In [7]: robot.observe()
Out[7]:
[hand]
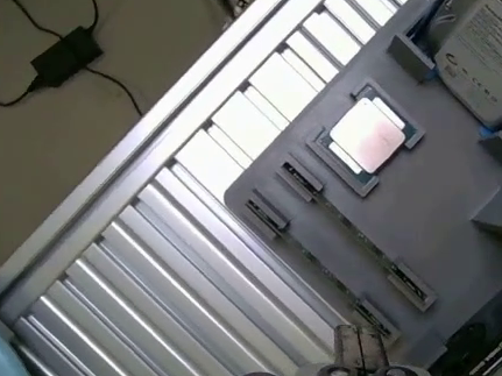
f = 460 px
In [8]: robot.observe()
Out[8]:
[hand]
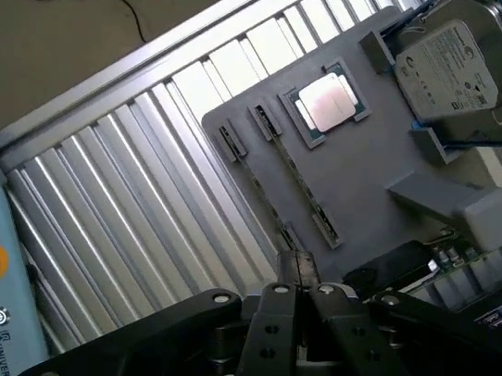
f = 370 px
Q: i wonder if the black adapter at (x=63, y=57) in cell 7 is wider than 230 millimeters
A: no
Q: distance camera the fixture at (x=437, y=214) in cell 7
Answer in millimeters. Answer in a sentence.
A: It's about 332 millimeters away.
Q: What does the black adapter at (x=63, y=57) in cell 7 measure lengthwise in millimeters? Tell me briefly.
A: About 202 millimeters, I think.
